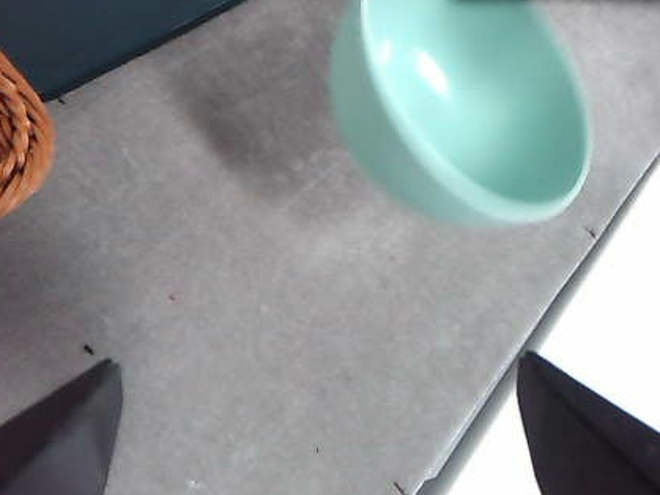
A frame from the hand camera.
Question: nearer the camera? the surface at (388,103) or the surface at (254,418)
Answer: the surface at (388,103)

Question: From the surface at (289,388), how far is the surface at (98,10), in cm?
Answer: 21.6 centimetres

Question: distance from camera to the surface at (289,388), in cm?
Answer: 34.2 centimetres

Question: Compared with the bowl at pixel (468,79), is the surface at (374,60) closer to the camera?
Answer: yes

